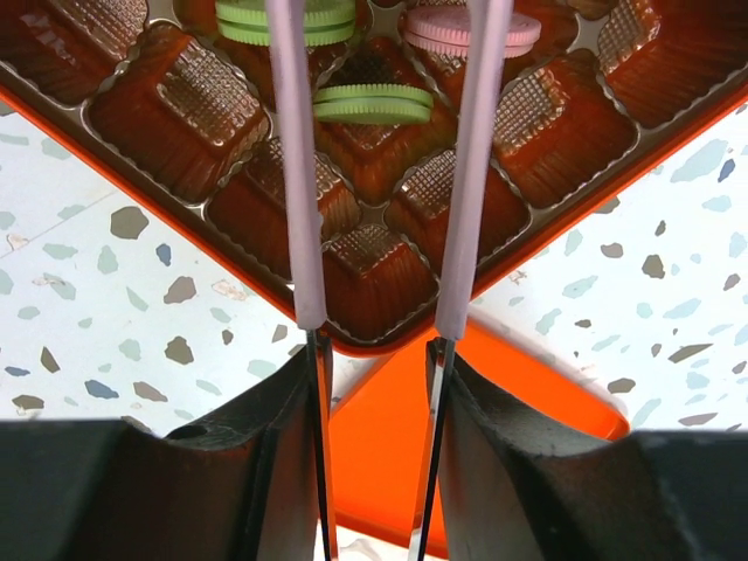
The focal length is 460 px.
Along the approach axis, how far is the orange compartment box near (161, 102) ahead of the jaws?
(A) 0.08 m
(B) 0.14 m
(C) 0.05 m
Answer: A
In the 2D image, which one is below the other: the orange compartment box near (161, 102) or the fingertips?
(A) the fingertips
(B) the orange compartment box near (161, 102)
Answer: A
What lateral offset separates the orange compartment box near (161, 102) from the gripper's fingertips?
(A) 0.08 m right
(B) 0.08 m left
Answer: B
